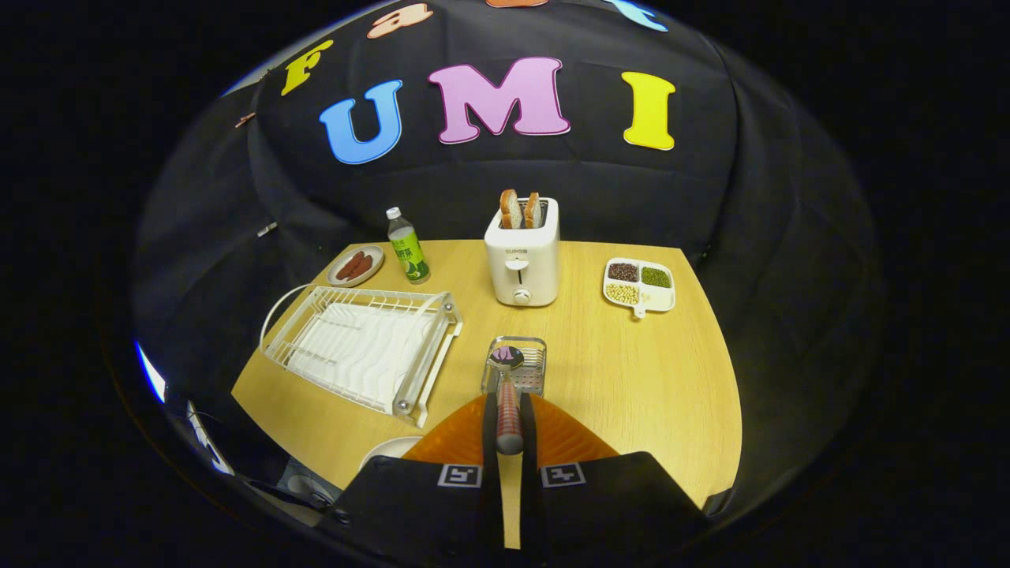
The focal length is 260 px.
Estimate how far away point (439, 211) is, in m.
0.729
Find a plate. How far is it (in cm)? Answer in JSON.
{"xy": [369, 249], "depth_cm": 72.1}
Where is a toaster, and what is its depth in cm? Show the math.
Position in the image: (524, 261)
Endpoints: (487, 252), (559, 251)
Size in pixels = √((559 - 487)² + (252 - 251)²) = 72 px
Physical size ≈ 11.7 cm
Distance = focal length · physical size / size in pixels = 260 · 11.7 / 72 = 42.2 cm
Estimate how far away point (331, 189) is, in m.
0.670
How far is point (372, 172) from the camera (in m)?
0.628
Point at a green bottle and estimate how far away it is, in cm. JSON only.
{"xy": [405, 243], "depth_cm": 50.4}
